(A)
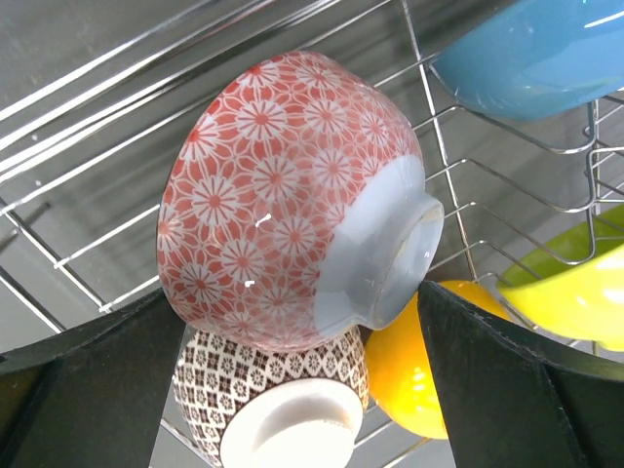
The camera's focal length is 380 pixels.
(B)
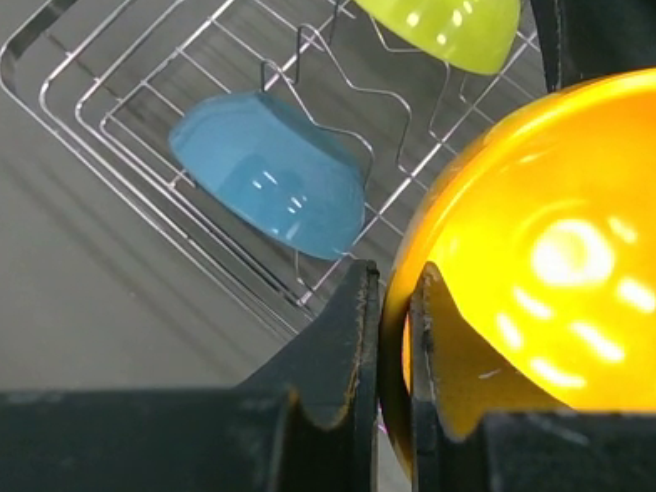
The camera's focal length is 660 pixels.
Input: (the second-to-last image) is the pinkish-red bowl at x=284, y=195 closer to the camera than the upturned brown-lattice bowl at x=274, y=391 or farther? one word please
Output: closer
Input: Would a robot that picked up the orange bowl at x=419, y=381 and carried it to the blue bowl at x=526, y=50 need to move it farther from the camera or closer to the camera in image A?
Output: closer
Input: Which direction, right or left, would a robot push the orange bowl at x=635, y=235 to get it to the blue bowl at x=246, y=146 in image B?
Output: left
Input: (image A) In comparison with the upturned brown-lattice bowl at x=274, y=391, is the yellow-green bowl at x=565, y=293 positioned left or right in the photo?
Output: right
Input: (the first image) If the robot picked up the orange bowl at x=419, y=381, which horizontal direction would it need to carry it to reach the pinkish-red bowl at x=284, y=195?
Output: left
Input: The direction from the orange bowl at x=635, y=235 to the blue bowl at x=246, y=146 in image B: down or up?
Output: up
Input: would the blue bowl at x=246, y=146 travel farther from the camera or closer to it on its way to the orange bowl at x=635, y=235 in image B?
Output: closer
